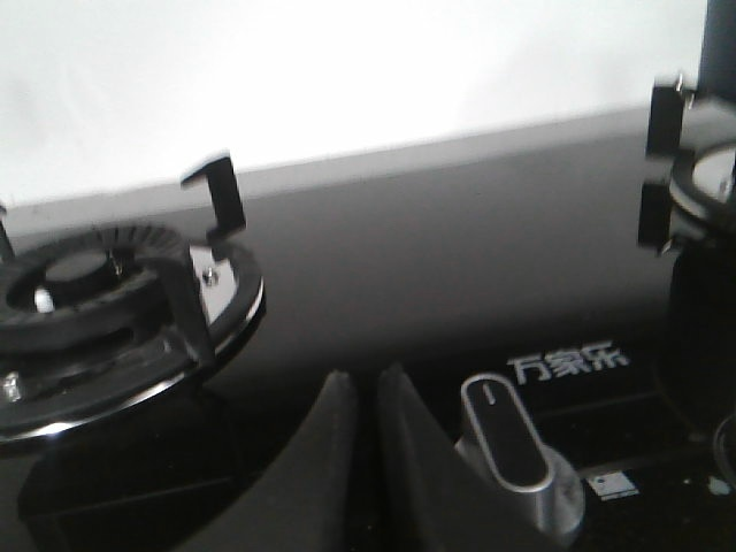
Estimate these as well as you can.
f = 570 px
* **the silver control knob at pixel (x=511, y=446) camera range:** 14 cm
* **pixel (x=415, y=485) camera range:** 7 cm
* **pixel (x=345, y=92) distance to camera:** 53 cm
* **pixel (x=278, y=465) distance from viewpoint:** 8 cm
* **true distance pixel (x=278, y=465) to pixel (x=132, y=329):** 23 cm
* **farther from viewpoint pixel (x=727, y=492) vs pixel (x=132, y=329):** Pixel (x=132, y=329)
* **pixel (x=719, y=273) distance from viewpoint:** 29 cm
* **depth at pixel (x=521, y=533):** 6 cm
